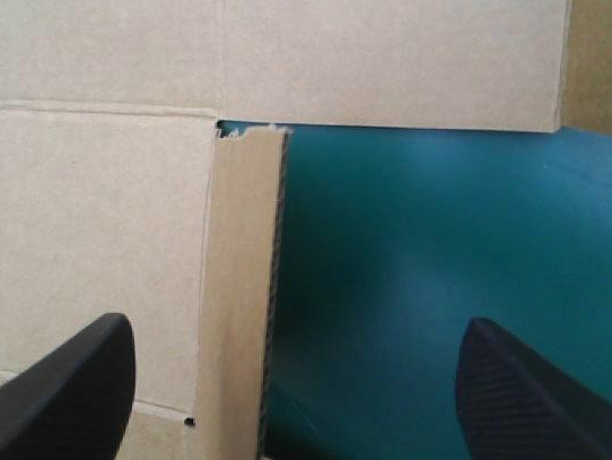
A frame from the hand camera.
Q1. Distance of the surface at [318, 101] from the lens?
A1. 16.9 centimetres

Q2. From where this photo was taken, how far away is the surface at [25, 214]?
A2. 21.4 centimetres

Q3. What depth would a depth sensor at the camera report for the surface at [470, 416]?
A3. 11.6 centimetres

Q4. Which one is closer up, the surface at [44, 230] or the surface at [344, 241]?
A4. the surface at [344, 241]

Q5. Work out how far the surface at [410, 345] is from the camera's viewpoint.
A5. 17.5 centimetres

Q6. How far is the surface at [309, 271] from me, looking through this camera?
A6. 18.1 centimetres

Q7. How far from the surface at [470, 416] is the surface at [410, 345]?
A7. 5.9 centimetres

